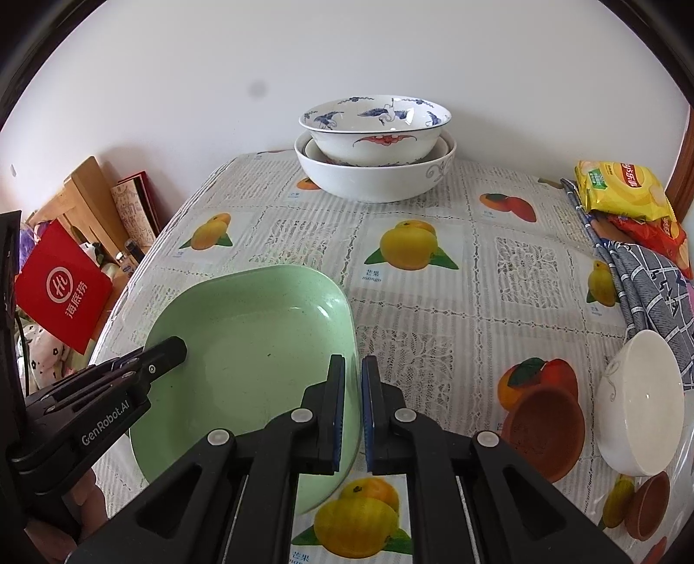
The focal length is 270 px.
spatial distance the surface at <233, 315> to the surface at <514, 105> = 0.470m
viewer distance to the surface at <391, 390> = 0.091m
distant one of the surface at <517, 308>, the surface at <514, 105> = the surface at <514, 105>
viewer distance to the surface at <371, 100> = 0.313m
estimated depth of the surface at <426, 433> = 0.067m
